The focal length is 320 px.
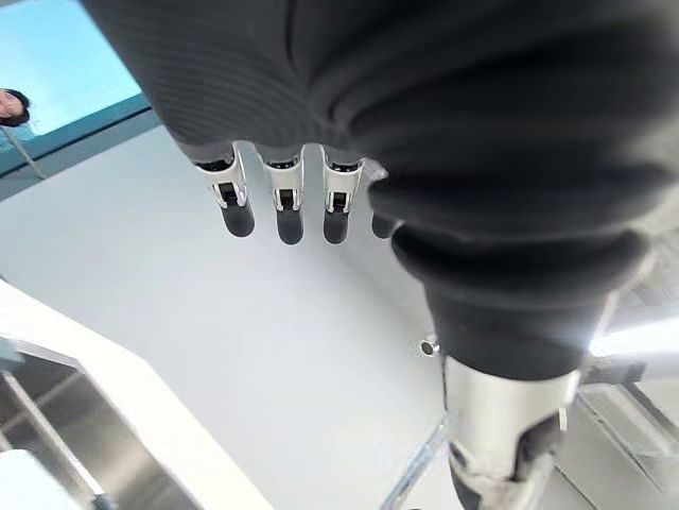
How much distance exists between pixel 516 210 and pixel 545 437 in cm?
7.3

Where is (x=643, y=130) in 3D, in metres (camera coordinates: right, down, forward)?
(0.048, -0.021, 0.052)

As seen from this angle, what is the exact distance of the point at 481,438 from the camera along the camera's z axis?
9.4 centimetres

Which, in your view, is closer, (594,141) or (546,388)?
(594,141)

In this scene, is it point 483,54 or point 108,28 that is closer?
point 483,54

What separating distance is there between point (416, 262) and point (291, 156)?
2.66 inches

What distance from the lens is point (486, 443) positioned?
94mm

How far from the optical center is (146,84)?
0.084m

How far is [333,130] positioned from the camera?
3.09 inches

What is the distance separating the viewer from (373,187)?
7.3 centimetres

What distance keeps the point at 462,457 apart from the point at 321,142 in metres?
0.107

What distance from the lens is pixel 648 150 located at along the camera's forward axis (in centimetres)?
5.3

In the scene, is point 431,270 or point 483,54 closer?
point 483,54

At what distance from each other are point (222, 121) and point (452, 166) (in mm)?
65

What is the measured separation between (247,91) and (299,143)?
2.3 centimetres

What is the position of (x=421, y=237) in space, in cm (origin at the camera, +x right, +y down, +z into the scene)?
(1.6, -0.5, 7.1)

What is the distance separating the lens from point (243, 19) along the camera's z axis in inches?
2.28

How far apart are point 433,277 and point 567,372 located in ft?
0.140

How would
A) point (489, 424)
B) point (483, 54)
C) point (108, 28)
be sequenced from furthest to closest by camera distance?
point (489, 424), point (108, 28), point (483, 54)

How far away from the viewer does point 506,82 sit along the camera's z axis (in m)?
0.045

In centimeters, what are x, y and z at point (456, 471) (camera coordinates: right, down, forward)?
(3.7, 7.3, 11.0)

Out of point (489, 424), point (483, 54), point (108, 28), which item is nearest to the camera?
point (483, 54)

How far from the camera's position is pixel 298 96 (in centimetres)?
7.2
